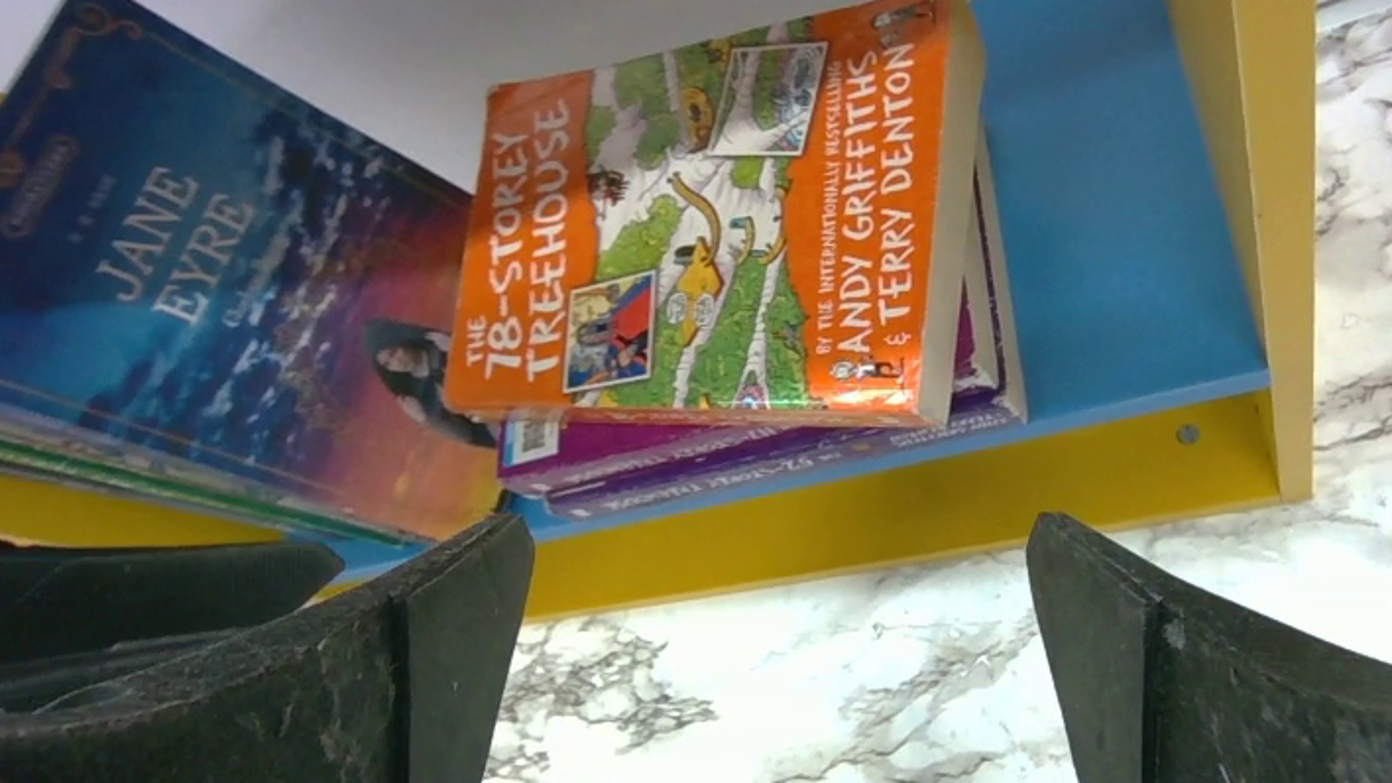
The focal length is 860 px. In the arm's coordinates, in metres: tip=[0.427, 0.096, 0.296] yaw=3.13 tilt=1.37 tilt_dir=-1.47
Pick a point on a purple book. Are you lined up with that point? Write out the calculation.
Purple book: pixel (803, 449)
Going straight down, the gripper lands at: (1104, 720)
Gap right in the picture ≈ -0.059 m
Gap up in the picture ≈ 0.076 m
Picture right, in the arm's axes = (cos(yaw), sin(yaw)) = (cos(3.13), sin(3.13)) = (-1.000, 0.012)
Picture up, in the arm's axes = (-sin(yaw), cos(yaw)) = (-0.012, -1.000)
Move = gap right × picture right + gap up × picture up = -0.059 × (-1.000, 0.012) + 0.076 × (-0.012, -1.000) = (0.058, -0.077) m
Goal = tip + move = (0.427, 0.096) + (0.058, -0.077) = (0.485, 0.019) m
Length of the move = √(0.058² + (-0.077)²) = 0.096 m
Lined up (within 0.02 m)? 0.096 ≥ 0.02, so no
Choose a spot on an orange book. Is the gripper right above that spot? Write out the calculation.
Orange book: pixel (716, 252)
Going straight down, the gripper lands at: (1104, 720)
Gap right in the picture ≈ -0.058 m
Gap up in the picture ≈ 0.123 m
Picture right, in the arm's axes = (cos(yaw), sin(yaw)) = (cos(3.13), sin(3.13)) = (-1.000, 0.012)
Picture up, in the arm's axes = (-sin(yaw), cos(yaw)) = (-0.012, -1.000)
Move = gap right × picture right + gap up × picture up = -0.058 × (-1.000, 0.012) + 0.123 × (-0.012, -1.000) = (0.057, -0.124) m
Goal = tip + move = (0.427, 0.096) + (0.057, -0.124) = (0.484, -0.028) m
Length of the move = √(0.057² + (-0.124)²) = 0.136 m
Lined up (within 0.02 m)? 0.136 ≥ 0.02, so no
